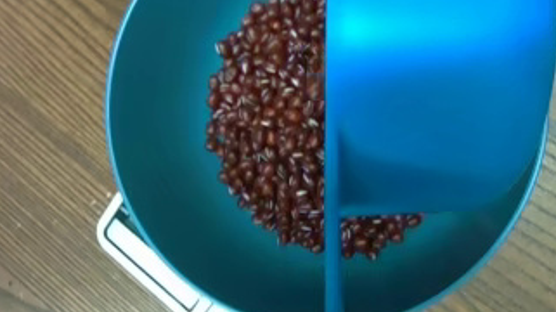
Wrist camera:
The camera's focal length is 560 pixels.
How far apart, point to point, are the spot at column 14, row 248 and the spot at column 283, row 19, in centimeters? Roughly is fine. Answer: 22 centimeters
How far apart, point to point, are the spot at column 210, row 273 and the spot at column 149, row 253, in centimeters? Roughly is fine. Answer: 10 centimeters
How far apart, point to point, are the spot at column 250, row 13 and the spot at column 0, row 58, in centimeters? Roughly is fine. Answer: 18 centimeters
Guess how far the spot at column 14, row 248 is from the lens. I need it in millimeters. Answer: 359 millimeters
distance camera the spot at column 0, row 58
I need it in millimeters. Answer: 365 millimeters
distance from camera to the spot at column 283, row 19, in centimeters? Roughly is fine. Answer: 26 centimeters
